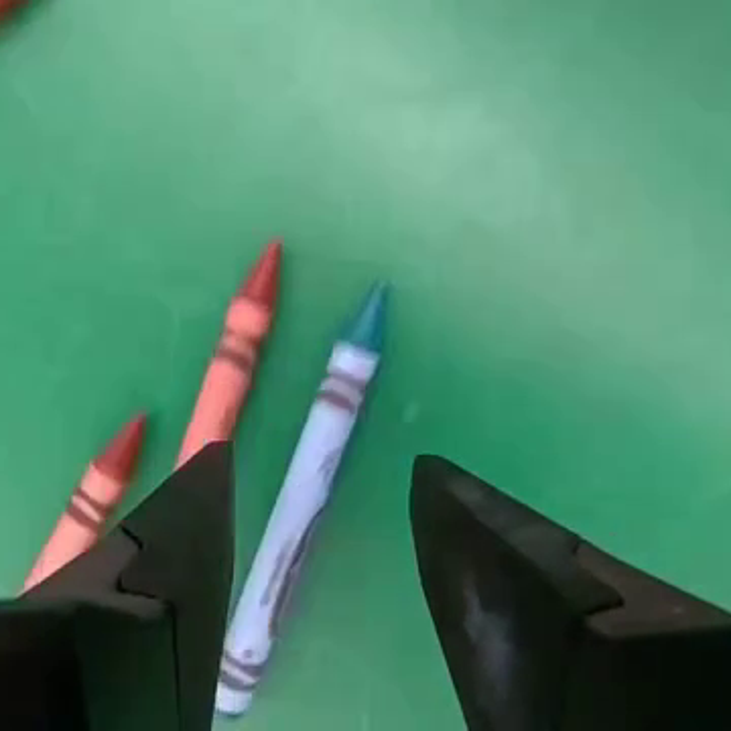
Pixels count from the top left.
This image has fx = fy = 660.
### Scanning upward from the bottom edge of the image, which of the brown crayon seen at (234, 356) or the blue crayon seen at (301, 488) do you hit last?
the brown crayon

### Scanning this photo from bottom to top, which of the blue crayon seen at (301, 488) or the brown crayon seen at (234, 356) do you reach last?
the brown crayon

